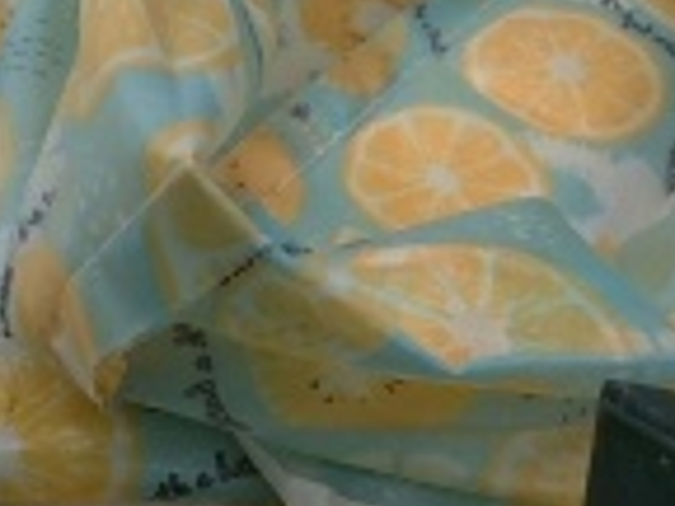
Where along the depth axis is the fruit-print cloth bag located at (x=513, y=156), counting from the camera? Roughly 265 millimetres
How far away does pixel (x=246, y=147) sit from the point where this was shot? Roughly 250 millimetres
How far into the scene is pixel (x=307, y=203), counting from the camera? Roughly 245 millimetres
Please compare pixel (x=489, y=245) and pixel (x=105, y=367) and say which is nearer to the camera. Pixel (x=105, y=367)
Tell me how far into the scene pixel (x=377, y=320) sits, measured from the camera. Roughly 141 millimetres
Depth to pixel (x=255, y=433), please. Roughly 170 millimetres
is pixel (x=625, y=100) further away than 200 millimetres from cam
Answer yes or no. Yes
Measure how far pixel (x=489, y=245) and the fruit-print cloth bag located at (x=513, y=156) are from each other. Roughly 104 millimetres
